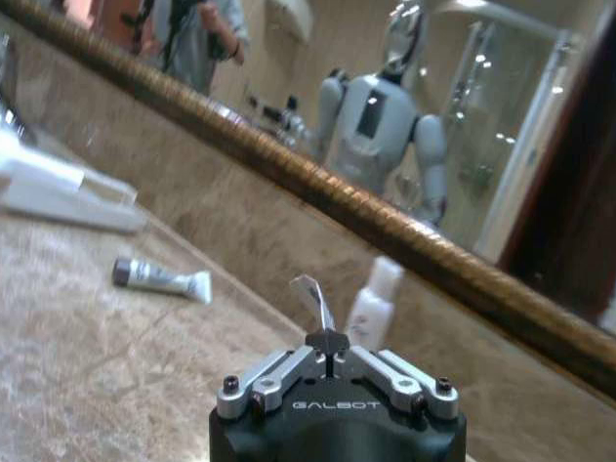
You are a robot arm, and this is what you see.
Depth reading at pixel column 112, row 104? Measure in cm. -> 57.6 centimetres
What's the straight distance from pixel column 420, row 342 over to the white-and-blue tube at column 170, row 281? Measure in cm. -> 31.6 centimetres
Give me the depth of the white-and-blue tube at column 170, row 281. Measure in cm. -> 38.3 centimetres
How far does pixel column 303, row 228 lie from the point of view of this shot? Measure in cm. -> 45.7 centimetres
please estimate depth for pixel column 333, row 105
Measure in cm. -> 121.7 centimetres
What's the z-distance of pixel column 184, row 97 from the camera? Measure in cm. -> 51.8 centimetres
